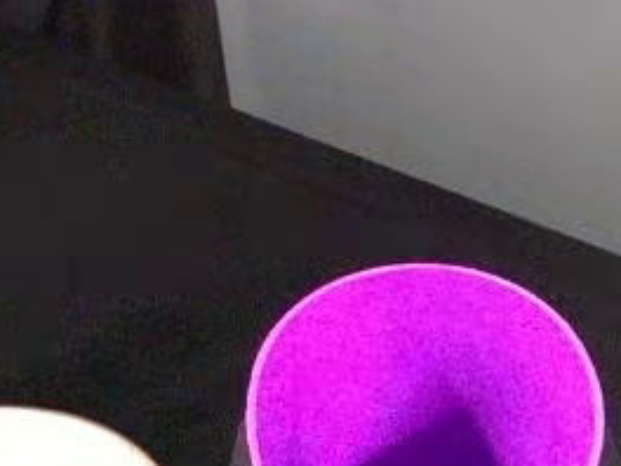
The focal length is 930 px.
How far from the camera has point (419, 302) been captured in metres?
0.162

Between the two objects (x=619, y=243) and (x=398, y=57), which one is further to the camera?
(x=398, y=57)

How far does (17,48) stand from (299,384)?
2.148 ft

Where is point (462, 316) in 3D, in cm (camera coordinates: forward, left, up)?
(16.1, -2.6, -1.4)

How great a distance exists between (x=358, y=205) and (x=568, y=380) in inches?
15.10

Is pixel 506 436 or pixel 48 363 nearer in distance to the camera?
pixel 506 436

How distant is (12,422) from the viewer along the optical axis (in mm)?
290

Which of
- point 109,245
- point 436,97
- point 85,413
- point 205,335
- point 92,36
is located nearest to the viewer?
point 85,413

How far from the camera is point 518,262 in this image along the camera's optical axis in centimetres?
48.2

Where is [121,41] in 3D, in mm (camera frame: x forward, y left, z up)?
(999, 205, 209)

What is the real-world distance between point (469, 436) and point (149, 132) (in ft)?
1.563

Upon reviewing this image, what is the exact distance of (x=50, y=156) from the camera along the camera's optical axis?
23.27 inches

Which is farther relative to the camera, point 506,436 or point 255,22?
point 255,22

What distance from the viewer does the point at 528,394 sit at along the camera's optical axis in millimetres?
161

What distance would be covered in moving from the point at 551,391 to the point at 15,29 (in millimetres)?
736

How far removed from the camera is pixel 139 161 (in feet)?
1.925

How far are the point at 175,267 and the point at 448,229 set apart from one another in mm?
148

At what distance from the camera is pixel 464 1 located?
0.828m

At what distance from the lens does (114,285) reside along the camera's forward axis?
48.0cm

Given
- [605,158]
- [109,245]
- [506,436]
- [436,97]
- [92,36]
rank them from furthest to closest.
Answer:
[92,36] → [436,97] → [605,158] → [109,245] → [506,436]

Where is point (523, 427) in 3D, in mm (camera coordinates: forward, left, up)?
(165, -37, -33)

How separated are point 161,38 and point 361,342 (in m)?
0.865

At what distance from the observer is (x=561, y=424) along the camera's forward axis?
6.17 inches
